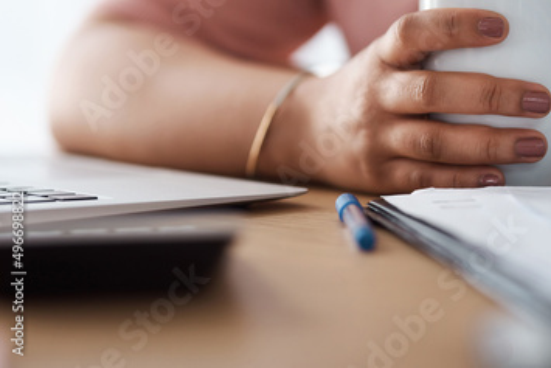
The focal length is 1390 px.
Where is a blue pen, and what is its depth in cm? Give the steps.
Position in the image: (356, 221)
Endpoints: (342, 194), (370, 250)
Apparent size = sqrt((370 - 342)**2 + (250 - 194)**2) = 63 px
Actual size ~ 2.6 cm
Depth = focal length * actual size / apparent size = 1390 * 2.6 / 63 = 57.4 cm
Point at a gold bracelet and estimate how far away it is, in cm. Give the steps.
Position in the image: (267, 123)
Endpoints: (246, 176), (300, 73)
Apparent size = sqrt((300 - 246)**2 + (176 - 73)**2) = 116 px
Actual size ~ 6.0 cm
Depth = focal length * actual size / apparent size = 1390 * 6.0 / 116 = 71.9 cm
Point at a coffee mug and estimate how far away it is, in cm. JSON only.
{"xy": [542, 52], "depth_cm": 62.3}
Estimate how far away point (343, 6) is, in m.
0.929
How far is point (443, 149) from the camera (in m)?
0.633
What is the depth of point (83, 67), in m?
0.812
